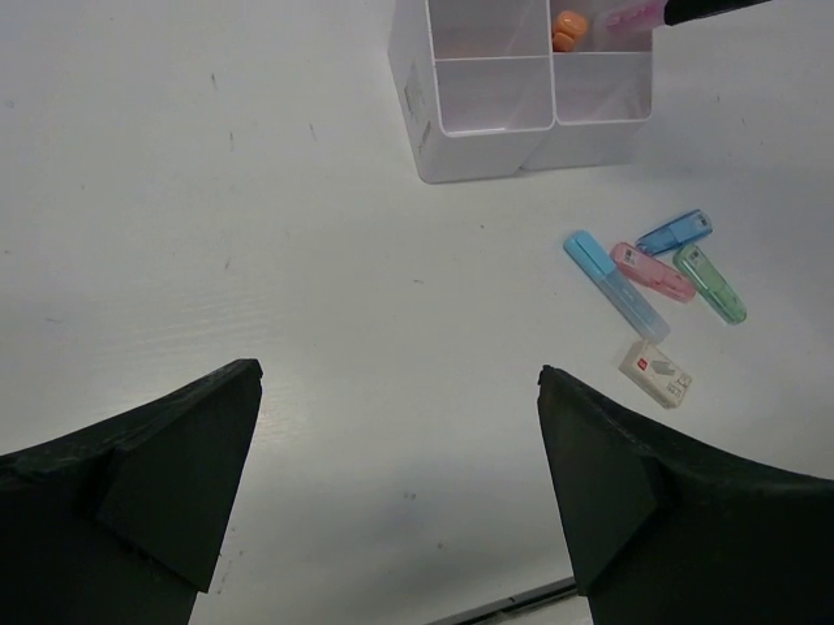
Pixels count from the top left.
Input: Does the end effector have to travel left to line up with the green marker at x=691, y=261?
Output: no
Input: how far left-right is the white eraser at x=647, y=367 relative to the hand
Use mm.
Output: right by 192 mm
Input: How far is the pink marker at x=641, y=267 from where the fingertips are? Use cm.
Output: around 36.3 cm
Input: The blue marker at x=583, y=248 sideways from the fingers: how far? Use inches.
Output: right by 5.7 in
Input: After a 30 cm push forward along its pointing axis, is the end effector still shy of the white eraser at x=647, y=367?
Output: no
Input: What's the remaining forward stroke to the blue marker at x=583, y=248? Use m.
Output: around 0.239 m
